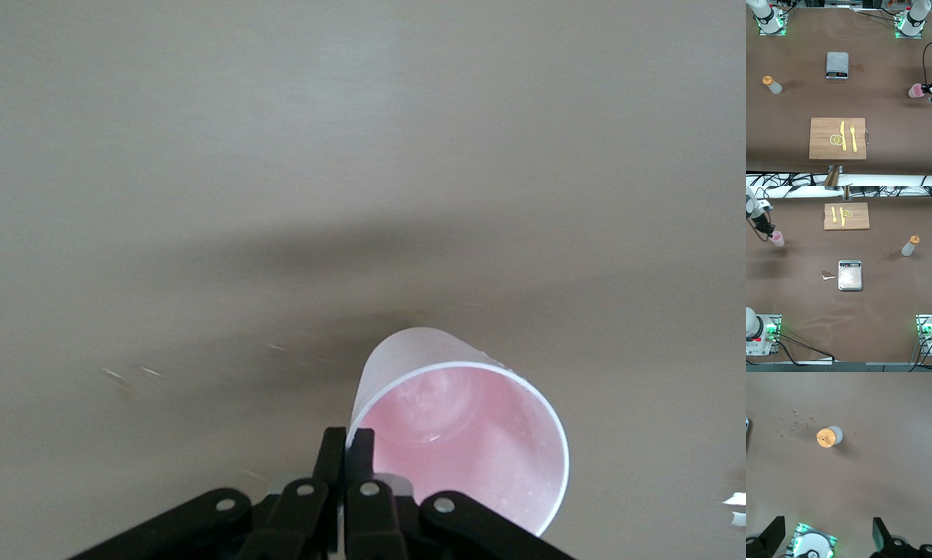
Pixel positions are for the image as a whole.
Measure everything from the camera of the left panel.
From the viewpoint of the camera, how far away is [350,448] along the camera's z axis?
0.144 m

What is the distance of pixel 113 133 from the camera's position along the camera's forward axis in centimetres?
25.0

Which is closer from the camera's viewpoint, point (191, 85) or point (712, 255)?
point (191, 85)

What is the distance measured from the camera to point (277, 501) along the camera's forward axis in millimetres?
112

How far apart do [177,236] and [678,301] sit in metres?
0.336

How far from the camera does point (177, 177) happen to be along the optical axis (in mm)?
260

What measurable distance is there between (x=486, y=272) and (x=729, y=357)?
7.91 inches

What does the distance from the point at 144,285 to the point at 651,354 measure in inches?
13.63

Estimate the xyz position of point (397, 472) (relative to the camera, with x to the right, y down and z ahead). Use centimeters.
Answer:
(0.9, 8.7, 20.9)

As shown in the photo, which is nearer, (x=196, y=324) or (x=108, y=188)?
(x=108, y=188)

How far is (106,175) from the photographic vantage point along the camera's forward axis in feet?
0.838

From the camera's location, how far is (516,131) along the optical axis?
27.2 centimetres

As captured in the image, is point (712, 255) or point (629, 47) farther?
point (712, 255)

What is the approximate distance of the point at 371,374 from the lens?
0.644 feet

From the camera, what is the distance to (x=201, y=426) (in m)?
0.301

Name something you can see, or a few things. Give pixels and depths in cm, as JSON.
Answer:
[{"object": "cup", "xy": [461, 438], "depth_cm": 22.1}]

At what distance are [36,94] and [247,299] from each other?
0.157 meters

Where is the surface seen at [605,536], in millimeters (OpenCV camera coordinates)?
(185, 203, 361)
